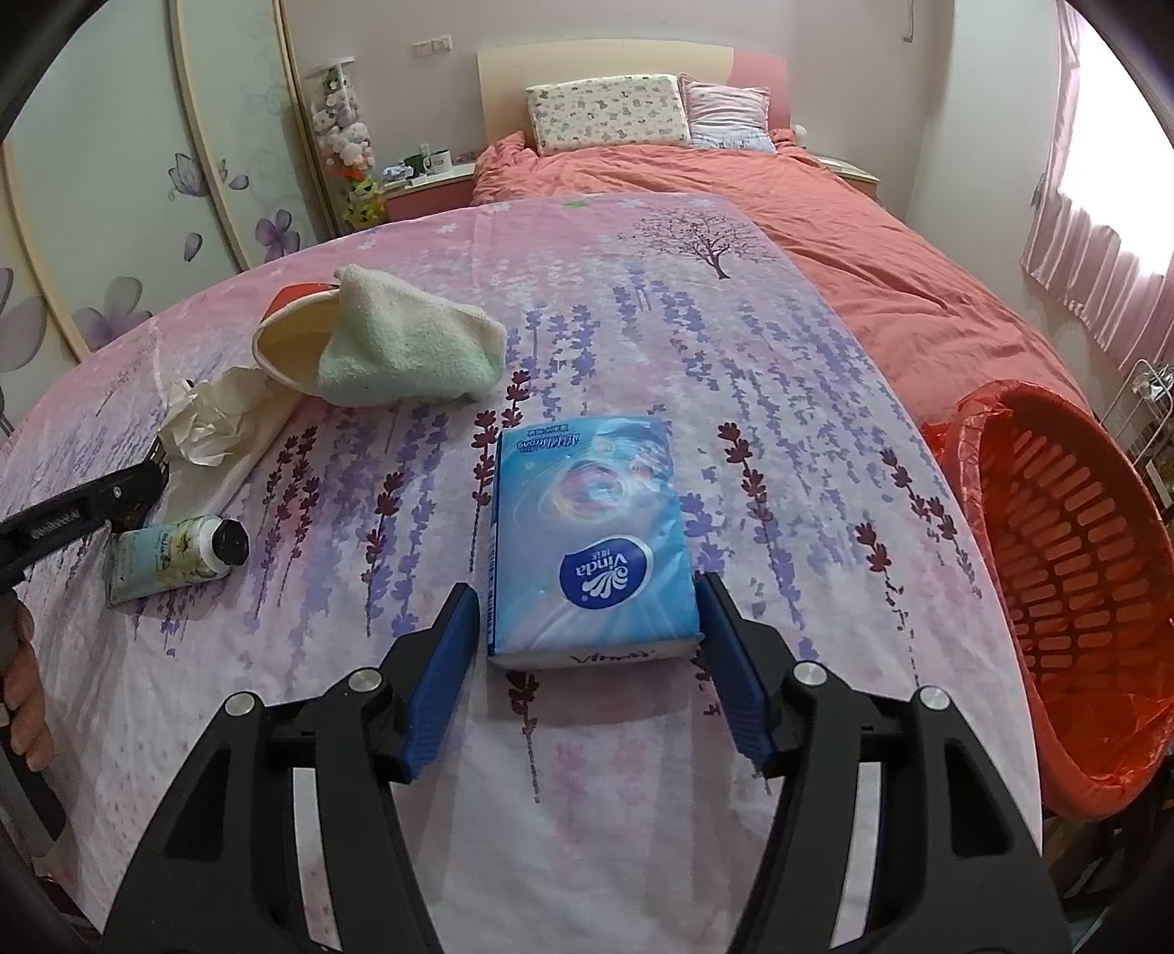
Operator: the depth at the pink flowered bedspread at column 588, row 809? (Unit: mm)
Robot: approximately 88 millimetres
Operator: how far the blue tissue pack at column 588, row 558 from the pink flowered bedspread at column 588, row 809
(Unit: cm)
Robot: approximately 6.5 centimetres
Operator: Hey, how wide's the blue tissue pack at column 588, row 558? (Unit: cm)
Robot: approximately 4.9 centimetres
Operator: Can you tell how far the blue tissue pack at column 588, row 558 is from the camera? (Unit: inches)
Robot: approximately 4.4 inches
